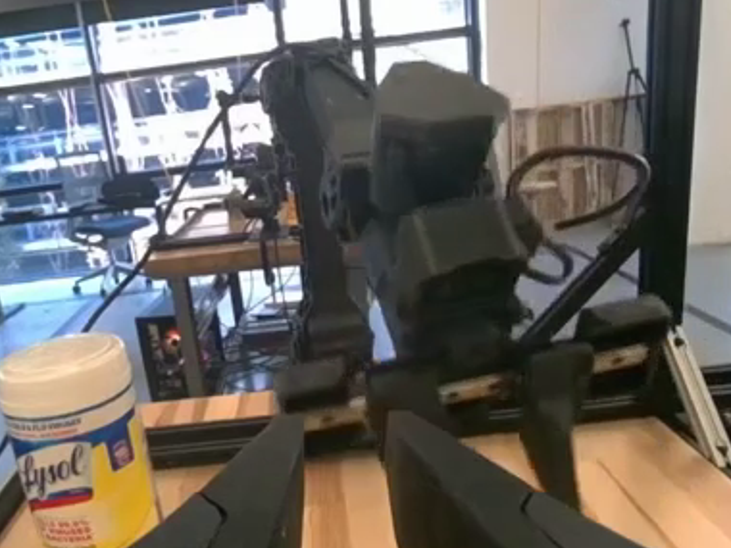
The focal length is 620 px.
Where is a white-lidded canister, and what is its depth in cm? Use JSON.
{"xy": [64, 379], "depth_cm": 46.7}
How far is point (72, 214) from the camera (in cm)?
444.1
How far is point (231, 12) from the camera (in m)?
4.397
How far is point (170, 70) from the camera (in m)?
4.515
